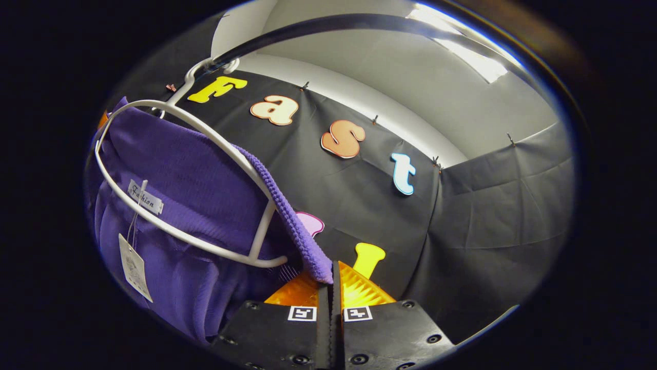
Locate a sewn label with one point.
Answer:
[145,197]

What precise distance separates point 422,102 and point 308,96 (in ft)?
4.887

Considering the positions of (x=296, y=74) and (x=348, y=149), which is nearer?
(x=348, y=149)

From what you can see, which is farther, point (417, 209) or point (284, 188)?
point (417, 209)

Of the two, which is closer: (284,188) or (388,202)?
(284,188)

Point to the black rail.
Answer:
[318,23]

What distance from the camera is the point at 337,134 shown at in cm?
74.9

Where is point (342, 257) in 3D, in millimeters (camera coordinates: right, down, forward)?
(50, 296, 575)

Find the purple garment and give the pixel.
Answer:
(195, 174)

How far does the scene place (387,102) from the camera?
1502mm

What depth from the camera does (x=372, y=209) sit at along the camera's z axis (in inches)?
27.11

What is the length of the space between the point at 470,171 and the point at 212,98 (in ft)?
5.164

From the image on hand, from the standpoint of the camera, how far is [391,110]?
4.808ft

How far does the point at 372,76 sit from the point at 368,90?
0.210 metres

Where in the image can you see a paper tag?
(134, 267)

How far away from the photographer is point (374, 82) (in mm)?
1446

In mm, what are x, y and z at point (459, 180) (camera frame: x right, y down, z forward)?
(842, -64, 823)

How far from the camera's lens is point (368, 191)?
711 mm

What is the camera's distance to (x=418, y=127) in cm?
155.5

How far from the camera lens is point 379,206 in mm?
708

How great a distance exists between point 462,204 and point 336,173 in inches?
29.21
